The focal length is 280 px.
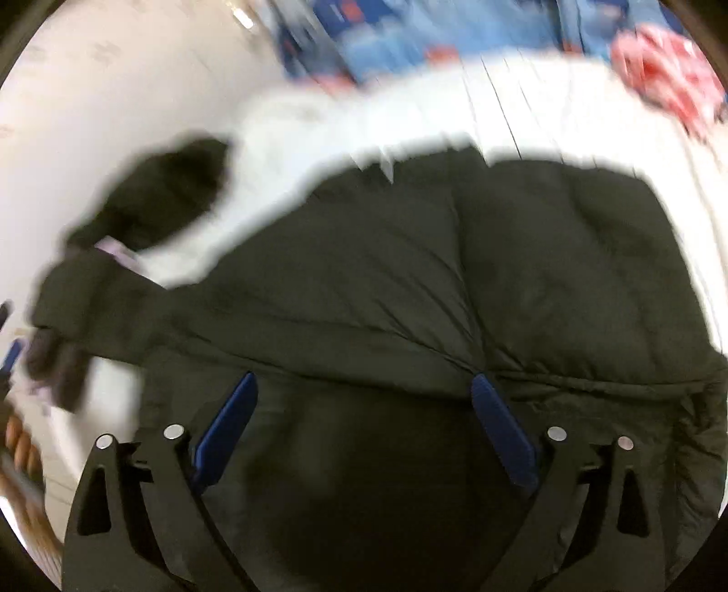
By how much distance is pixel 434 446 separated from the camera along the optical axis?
0.145 m

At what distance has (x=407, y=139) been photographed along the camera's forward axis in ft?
1.336

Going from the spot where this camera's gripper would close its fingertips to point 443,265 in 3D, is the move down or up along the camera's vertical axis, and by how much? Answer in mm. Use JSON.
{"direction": "up", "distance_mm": 60}

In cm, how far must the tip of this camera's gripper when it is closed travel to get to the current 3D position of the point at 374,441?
6.4

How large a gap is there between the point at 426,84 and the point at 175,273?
66.8cm

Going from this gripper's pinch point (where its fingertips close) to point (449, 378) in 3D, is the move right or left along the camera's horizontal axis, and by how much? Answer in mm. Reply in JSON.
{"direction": "right", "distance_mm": 54}

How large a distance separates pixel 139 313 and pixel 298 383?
12.36 inches

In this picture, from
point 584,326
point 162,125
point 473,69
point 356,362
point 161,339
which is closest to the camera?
point 584,326

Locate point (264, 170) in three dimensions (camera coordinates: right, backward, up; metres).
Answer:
(-0.239, -0.594, 0.300)

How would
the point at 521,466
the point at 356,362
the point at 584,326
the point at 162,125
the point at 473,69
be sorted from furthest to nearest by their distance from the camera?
the point at 162,125 → the point at 473,69 → the point at 356,362 → the point at 584,326 → the point at 521,466

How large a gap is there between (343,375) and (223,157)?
638 millimetres

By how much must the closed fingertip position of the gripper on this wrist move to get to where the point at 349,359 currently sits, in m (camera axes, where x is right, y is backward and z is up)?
(-0.011, -0.066, -0.009)

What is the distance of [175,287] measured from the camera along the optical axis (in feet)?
1.276

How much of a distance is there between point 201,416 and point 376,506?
4.44 inches

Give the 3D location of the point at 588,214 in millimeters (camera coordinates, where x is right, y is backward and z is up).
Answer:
(194, -176, 70)

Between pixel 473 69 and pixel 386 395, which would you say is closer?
pixel 386 395

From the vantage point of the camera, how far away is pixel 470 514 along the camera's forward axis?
0.110 meters

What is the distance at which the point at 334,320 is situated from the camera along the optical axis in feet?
0.719

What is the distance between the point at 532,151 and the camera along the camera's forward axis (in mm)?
274

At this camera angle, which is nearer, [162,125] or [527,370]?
[527,370]

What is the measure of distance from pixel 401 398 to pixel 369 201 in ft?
0.714

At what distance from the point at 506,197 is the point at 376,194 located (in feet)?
0.484

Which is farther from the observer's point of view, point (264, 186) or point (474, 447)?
point (264, 186)

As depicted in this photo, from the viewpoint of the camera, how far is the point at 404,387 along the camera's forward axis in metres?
0.175

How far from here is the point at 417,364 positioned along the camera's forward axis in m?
0.180

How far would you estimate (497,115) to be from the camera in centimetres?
34.1

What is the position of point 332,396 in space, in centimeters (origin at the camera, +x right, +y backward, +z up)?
(-2.2, -19.2, -7.3)
